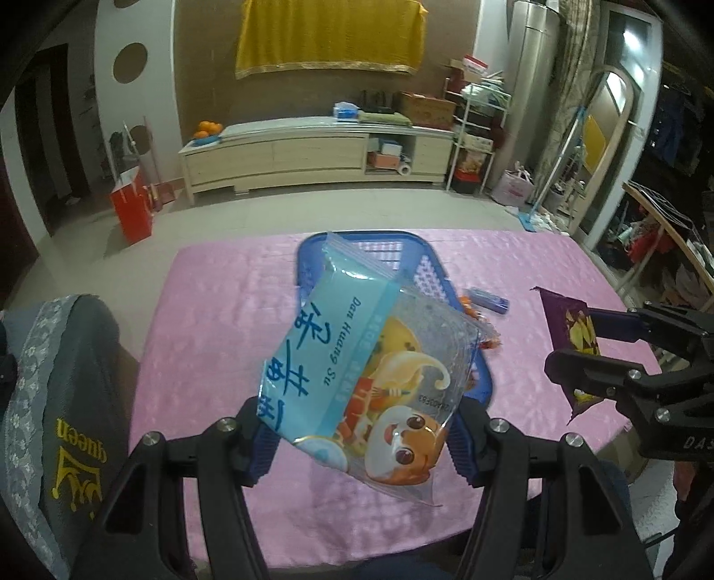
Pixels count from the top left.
camera depth of the spot at pixel 167,252 ... 1.130 m
sensor-to-spot at pixel 239,128 distance ... 1.290 m
camera depth of the spot at pixel 529,133 ... 1.430 m
lens-to-spot at pixel 325,527 distance ... 0.224 m
the spot at pixel 325,527 to the spot at pixel 529,133 dist ... 2.271 m
